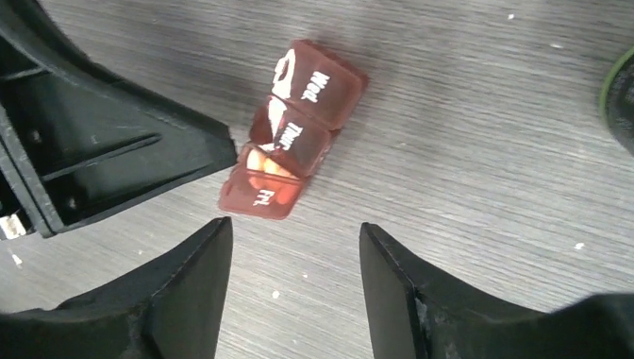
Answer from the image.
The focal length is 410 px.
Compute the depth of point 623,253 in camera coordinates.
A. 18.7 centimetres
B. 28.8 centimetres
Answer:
A
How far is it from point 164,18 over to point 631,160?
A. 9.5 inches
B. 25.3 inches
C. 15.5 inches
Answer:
A
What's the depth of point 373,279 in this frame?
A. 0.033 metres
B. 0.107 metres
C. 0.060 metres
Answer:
B
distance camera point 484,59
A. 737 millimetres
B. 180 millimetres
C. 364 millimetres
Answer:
B
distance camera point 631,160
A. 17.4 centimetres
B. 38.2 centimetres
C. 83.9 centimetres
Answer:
A
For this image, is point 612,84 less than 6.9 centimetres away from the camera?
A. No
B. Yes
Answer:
A
